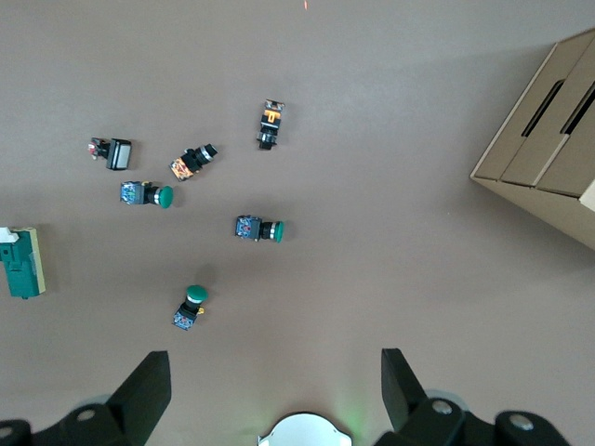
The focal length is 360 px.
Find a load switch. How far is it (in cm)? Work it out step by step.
Pixel: (21, 263)
Endpoints: (15, 228), (27, 298)
Size in the image = sqrt((27 - 15)**2 + (298 - 228)**2) = 71 px
Real size ~ 12.5 cm
Depth = focal length * real size / size in the image = 360 * 12.5 / 71 = 63.4 cm
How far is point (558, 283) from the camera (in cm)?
65.1
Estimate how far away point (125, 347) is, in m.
0.69
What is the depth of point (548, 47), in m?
0.56
